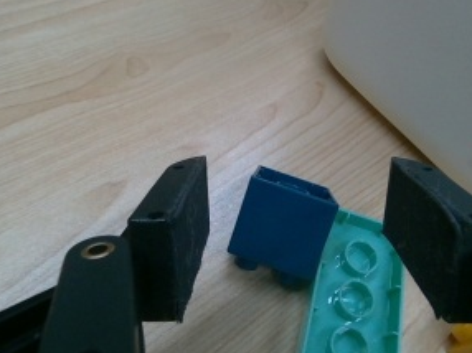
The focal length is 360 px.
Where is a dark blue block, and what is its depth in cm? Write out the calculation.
Position in the image: (289, 205)
Opposite edges: (239, 212), (323, 240)
Size in the image = sqrt((323 - 239)^2 + (240 - 212)^2) = 89 px
Actual size: about 3.0 cm
Distance = focal length * actual size / size in the image = 360 * 3.0 / 89 = 12.1 cm
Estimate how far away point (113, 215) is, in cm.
13.9
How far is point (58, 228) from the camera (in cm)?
13.2
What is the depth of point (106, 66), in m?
0.18
